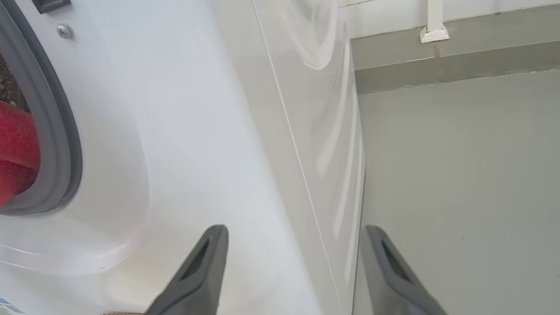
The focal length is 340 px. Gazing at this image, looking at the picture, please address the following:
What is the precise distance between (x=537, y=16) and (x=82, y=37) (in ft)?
4.090

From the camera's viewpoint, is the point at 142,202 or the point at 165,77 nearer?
the point at 165,77

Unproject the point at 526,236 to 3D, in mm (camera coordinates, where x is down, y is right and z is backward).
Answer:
(126, 397, -509)

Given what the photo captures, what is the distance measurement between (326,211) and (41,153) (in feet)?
0.872

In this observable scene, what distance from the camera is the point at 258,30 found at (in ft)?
0.677

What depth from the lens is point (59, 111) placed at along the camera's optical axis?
0.248 m

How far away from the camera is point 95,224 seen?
330 millimetres

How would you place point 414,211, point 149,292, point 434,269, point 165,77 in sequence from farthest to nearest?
1. point 414,211
2. point 434,269
3. point 149,292
4. point 165,77

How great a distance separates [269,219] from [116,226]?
6.80 inches

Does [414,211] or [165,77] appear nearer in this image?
[165,77]

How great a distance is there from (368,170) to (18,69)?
0.643m

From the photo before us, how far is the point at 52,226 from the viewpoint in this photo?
35.7 centimetres

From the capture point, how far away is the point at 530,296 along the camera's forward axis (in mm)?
431

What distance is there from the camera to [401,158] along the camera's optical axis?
0.754 m

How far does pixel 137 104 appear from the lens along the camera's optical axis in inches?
7.91

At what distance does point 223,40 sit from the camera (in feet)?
0.561

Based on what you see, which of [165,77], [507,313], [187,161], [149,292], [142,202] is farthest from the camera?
[507,313]

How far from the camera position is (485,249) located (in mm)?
510

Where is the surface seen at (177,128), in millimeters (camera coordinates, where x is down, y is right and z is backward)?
(-17, -61, -205)

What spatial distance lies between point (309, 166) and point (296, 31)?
10.9 cm

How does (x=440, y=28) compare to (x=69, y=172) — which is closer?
(x=69, y=172)

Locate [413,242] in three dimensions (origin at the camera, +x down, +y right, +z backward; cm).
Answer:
(14.7, 23.3, -55.8)

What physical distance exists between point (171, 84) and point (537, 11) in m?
1.275
